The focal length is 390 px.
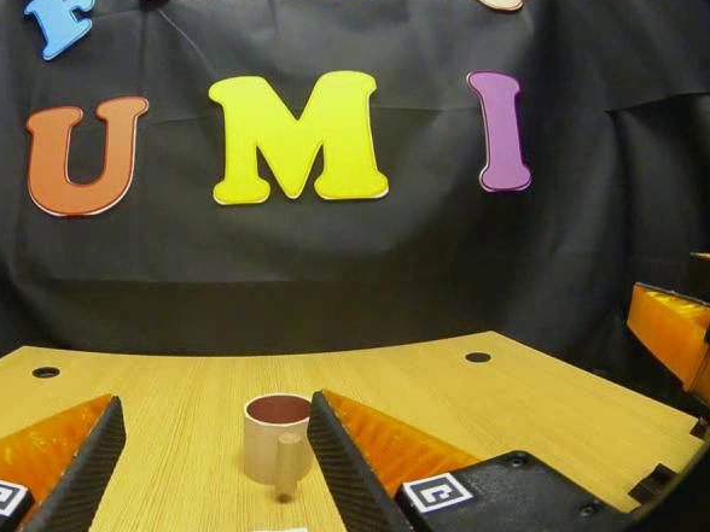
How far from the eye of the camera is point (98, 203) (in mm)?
617

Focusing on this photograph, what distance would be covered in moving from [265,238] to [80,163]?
0.42m

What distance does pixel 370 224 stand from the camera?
743 millimetres

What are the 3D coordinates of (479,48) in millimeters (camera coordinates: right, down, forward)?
(356, -559, 768)

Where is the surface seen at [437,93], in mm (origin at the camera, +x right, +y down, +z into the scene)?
(208, -406, 755)

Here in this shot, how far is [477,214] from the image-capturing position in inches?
31.57

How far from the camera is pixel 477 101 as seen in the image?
30.21 inches

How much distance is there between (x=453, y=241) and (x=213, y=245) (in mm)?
488

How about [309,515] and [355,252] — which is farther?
[355,252]

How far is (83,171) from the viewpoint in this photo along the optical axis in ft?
1.98

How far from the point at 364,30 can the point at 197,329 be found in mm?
816

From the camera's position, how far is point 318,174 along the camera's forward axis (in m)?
0.71

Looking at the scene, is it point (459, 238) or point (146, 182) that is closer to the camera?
point (146, 182)

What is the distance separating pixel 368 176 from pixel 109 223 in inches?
20.47

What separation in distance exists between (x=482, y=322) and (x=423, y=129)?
487 mm

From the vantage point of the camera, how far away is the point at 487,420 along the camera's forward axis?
0.48 meters

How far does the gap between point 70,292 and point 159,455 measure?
1.561ft

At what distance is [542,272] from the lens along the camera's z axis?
842mm

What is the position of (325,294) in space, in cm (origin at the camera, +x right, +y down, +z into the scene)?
(-5.6, 6.3, 74.7)

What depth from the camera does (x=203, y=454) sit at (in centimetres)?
37.3
